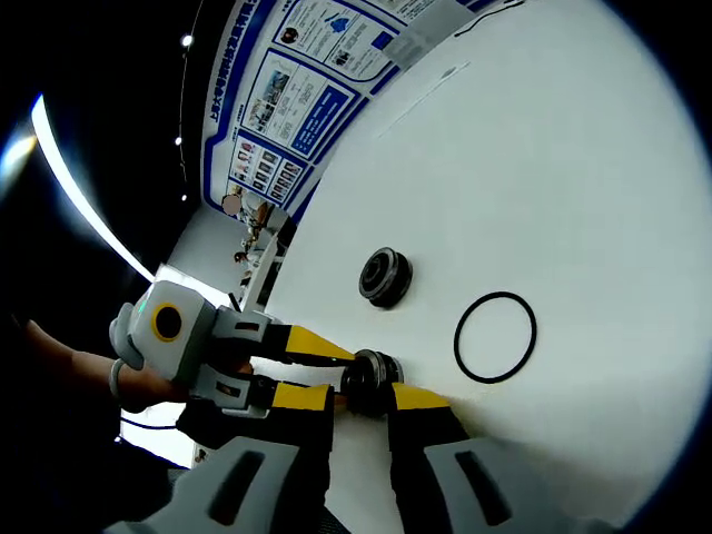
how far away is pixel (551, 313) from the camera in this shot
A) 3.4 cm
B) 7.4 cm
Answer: B
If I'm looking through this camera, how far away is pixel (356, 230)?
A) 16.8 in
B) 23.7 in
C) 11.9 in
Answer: C
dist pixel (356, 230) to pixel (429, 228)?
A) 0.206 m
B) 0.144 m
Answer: B
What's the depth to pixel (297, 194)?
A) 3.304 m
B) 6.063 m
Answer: A
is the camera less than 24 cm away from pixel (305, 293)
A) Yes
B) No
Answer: B
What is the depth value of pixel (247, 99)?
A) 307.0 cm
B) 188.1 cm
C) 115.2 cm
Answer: B
